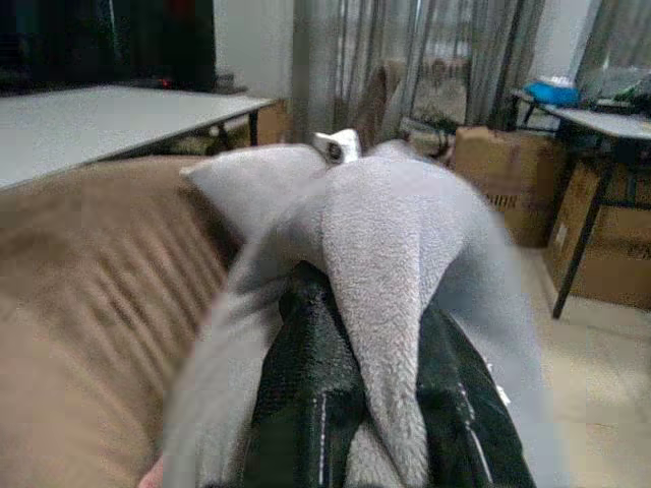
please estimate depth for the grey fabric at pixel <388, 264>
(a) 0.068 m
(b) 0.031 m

(a)

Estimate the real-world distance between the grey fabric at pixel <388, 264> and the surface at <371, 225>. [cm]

0.9 cm.

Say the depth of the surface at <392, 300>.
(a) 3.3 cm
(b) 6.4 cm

(b)

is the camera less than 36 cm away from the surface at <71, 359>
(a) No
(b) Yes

(a)

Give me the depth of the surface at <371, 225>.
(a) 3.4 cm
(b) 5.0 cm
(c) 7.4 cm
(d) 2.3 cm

(c)

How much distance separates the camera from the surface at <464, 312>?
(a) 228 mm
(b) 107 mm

(b)

